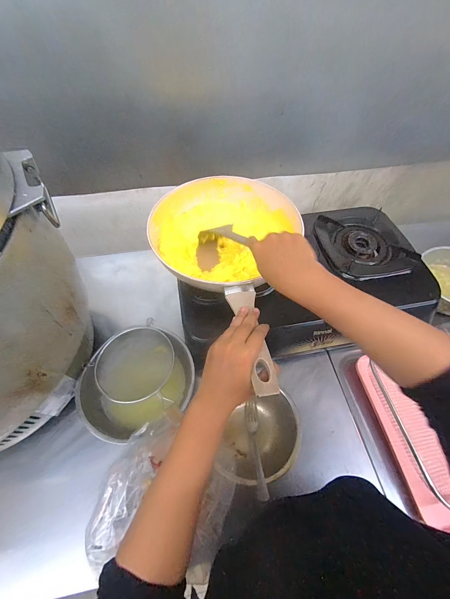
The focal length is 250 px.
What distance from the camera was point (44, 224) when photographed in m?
0.343

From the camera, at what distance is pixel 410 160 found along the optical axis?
87.0 centimetres

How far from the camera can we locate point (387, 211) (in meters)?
1.006

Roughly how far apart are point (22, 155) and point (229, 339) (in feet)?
1.215

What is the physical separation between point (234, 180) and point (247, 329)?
1.272 feet

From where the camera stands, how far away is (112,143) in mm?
748

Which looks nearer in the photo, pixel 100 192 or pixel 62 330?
pixel 62 330

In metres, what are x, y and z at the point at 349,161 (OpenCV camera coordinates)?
(0.435, -0.481, 0.867)

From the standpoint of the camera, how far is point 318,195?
951 millimetres

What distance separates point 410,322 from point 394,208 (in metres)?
0.940

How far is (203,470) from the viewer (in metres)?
0.283

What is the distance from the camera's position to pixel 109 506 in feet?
1.061

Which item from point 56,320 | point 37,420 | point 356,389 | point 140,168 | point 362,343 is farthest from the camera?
point 140,168

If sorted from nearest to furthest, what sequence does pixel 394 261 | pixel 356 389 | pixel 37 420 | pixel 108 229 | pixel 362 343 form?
pixel 362 343 → pixel 37 420 → pixel 356 389 → pixel 394 261 → pixel 108 229

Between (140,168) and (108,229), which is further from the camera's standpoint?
(108,229)

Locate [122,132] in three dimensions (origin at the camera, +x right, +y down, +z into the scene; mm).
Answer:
(-306, -497, 740)

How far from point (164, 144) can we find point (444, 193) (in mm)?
996

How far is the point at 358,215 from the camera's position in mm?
677

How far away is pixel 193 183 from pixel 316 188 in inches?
22.94

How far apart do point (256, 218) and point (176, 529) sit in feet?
1.823

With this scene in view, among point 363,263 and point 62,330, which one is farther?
point 363,263

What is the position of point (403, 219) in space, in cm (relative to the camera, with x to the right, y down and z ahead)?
(71.8, -32.3, 100.0)

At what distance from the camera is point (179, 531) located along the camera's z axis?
254 millimetres
